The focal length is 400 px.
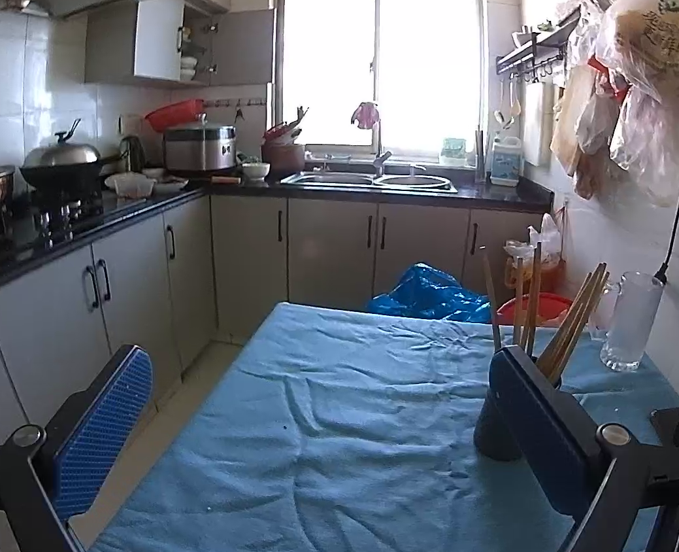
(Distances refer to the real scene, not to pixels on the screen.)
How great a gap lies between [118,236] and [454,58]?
5.965 feet

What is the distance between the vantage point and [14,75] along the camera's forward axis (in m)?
0.952

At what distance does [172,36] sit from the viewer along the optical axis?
1.482 m

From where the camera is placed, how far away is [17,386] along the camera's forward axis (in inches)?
27.77

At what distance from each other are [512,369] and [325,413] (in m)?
0.406

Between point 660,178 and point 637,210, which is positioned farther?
point 637,210

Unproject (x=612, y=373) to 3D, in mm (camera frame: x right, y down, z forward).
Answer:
(445, 171, 534)

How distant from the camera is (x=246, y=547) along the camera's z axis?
0.290 metres

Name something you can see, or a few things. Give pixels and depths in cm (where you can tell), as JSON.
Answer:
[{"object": "chopsticks", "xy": [567, 320], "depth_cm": 37.6}, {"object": "cup", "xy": [493, 428]}]

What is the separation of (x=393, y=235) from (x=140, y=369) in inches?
59.61

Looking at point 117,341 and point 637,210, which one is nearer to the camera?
point 637,210

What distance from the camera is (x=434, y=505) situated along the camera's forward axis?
34.7 centimetres

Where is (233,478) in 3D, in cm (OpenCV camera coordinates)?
(-10.5, 21.1, 36.7)

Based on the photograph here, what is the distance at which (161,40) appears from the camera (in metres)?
1.411

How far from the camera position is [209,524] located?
308 millimetres

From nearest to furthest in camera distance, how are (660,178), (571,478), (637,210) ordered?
1. (571,478)
2. (660,178)
3. (637,210)

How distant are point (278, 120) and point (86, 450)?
2.228m

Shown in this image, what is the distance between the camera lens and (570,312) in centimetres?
37.6
